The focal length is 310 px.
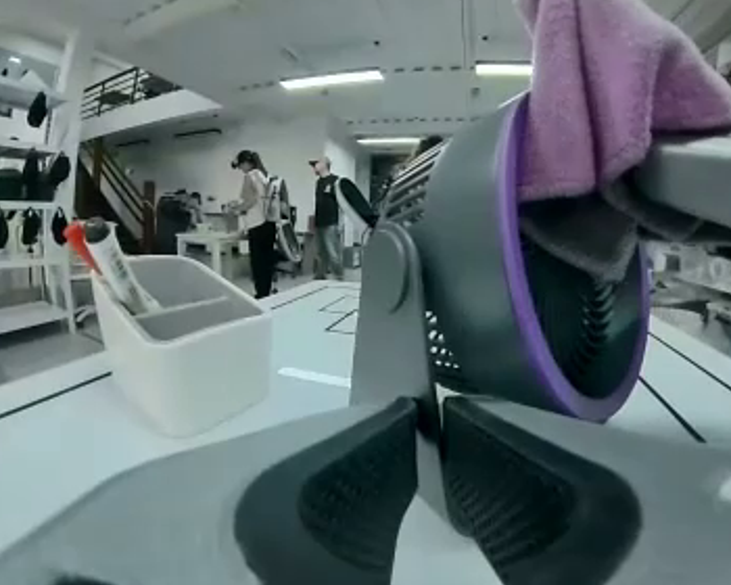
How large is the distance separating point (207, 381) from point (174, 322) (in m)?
0.058

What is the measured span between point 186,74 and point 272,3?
1.871m

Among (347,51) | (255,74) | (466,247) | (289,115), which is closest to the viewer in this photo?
(466,247)

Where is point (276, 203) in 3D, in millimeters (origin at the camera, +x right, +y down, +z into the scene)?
(-982, -937, 3339)

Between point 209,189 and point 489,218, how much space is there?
233.82 inches

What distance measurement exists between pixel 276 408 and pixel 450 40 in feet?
12.508

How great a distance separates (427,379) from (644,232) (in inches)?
4.58

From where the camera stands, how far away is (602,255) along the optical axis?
4.40 inches

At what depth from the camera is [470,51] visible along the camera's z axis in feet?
9.195

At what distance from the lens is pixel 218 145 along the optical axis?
4907 millimetres

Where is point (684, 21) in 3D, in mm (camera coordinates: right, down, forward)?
(2880, -2465, 1303)

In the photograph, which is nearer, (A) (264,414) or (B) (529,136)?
(B) (529,136)

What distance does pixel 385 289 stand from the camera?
0.397ft

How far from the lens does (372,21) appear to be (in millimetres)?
2482

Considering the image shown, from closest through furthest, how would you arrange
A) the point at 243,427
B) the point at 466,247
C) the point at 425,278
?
1. the point at 466,247
2. the point at 425,278
3. the point at 243,427

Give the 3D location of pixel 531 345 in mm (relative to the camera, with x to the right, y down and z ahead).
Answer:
(47, 17, 84)

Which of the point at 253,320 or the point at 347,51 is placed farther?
the point at 347,51

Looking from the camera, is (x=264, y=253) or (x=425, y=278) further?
(x=264, y=253)

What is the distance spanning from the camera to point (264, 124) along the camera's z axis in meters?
4.778

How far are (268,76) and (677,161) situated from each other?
495.6 centimetres

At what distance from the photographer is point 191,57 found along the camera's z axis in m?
3.116

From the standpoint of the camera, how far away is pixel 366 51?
3.067 meters

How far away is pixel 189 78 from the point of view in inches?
135.79
